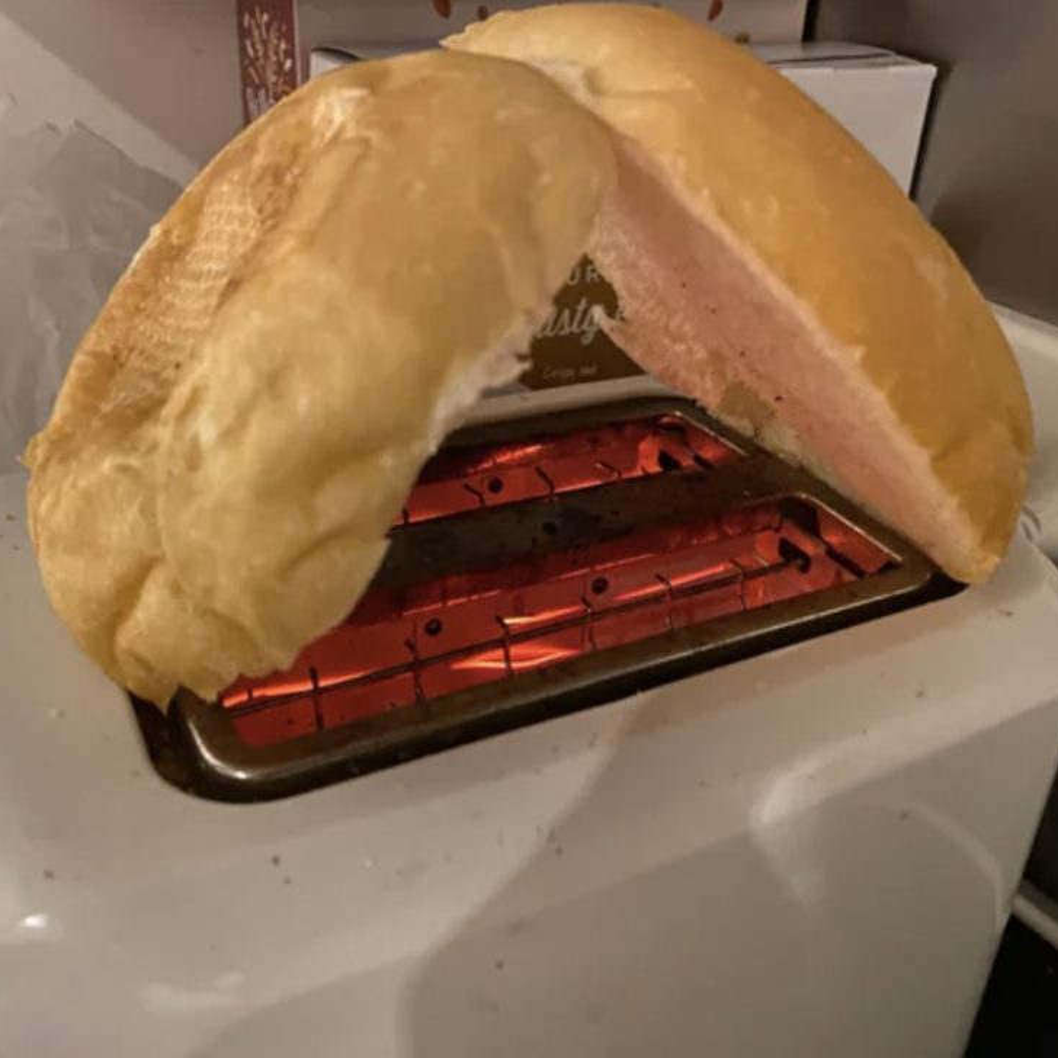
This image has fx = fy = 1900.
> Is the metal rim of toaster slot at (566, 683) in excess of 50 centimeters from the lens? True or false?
false
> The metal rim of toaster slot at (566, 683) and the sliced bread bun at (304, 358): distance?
8.5 centimeters
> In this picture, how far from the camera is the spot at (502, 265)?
30.3 centimeters
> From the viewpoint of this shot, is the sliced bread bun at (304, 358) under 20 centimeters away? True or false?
false
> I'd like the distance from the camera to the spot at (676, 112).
32.6 centimeters
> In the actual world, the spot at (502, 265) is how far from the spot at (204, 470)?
5.7 centimeters
